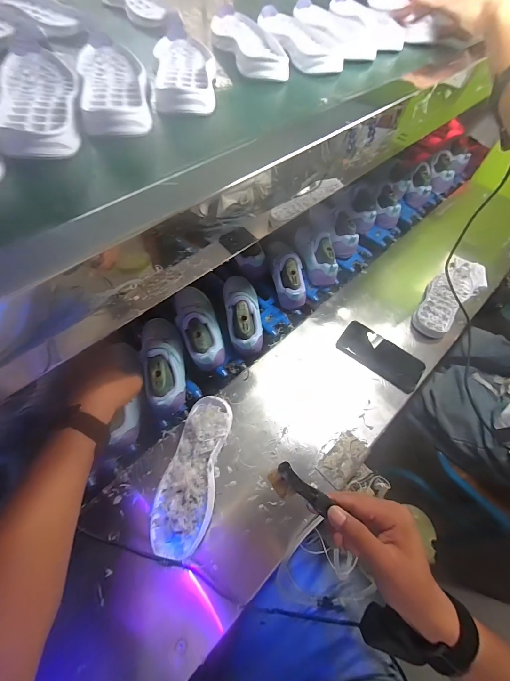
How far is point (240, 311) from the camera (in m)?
0.558
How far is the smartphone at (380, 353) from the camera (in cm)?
56.1
